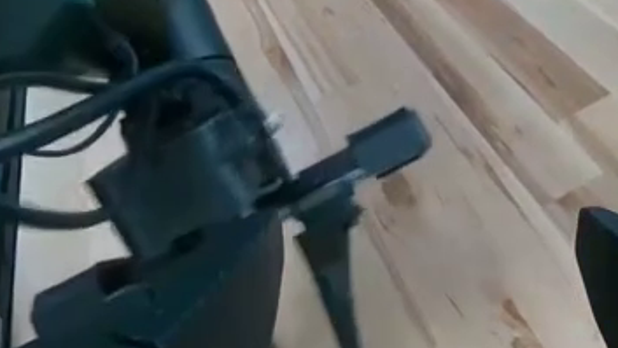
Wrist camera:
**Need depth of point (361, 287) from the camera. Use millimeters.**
319 millimeters

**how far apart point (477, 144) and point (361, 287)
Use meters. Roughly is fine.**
0.12 meters

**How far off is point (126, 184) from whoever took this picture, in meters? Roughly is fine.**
0.20 meters

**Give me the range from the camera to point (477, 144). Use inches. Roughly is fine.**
14 inches

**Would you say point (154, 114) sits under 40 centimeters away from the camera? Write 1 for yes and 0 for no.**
1

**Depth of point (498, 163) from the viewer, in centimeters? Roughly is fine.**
34 centimeters

